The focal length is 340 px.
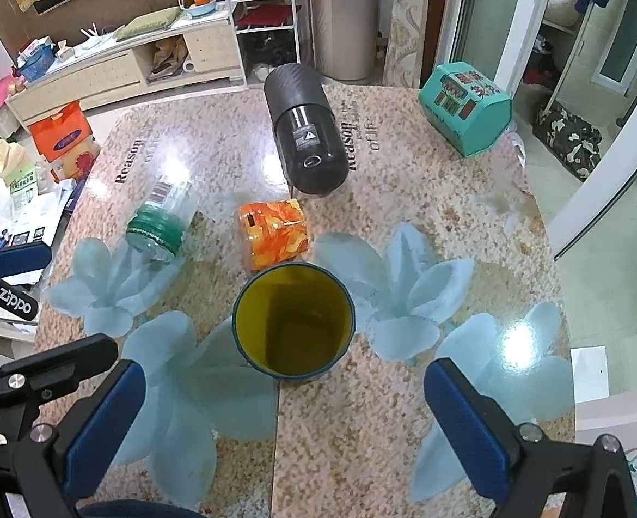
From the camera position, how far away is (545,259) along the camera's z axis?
317 millimetres

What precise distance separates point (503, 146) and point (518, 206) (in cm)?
10.5

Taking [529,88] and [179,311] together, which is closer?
[179,311]

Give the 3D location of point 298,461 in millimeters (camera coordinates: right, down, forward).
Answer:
(-13, 165, 236)

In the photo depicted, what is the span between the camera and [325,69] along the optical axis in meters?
1.724

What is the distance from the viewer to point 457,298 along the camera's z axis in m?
0.299

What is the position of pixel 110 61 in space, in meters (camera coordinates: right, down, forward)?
(-1.187, -1.186, 1.424)

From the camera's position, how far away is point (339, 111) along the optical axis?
419mm

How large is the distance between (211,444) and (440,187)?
1.155 ft

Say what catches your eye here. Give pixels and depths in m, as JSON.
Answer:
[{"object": "orange jar", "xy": [271, 233], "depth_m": 0.270}, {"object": "cup", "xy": [293, 324], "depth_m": 0.277}, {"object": "green-banded bottle", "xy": [161, 221], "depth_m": 0.284}]

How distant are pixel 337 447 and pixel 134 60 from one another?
6.897 ft

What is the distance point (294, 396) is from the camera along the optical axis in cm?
26.2

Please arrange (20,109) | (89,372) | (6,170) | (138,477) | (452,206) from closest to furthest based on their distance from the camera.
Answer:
(89,372) → (138,477) → (452,206) → (6,170) → (20,109)

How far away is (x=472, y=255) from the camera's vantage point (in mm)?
319

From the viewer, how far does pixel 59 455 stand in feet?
0.177

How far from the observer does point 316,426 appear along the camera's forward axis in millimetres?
250

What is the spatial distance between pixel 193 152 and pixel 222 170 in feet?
0.191

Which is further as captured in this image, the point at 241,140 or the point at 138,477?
the point at 241,140
